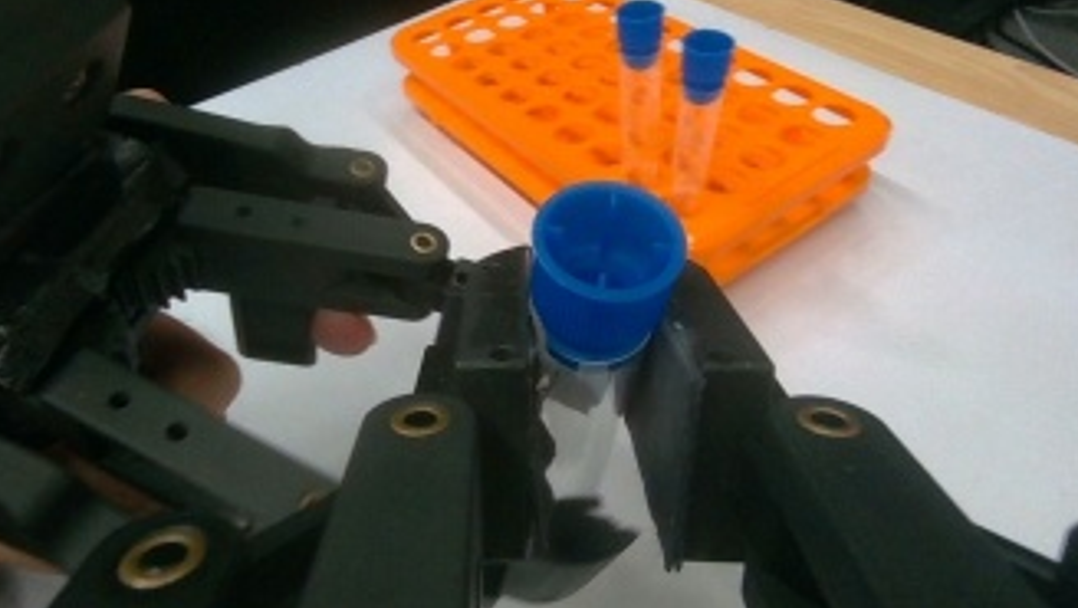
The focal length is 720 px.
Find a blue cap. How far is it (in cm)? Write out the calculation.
Position in the image: (606, 231)
Opposite edges: (608, 182), (608, 363)
Apparent span = 363 - 182 = 181 px
Actual span ≈ 2.2 cm
Depth = focal length × actual span / apparent span = 720 × 2.2 / 181 = 8.8 cm
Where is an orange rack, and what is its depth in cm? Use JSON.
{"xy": [511, 57], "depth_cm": 37.3}
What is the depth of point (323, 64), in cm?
49.1
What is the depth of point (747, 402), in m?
0.076
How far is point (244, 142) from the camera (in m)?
0.142
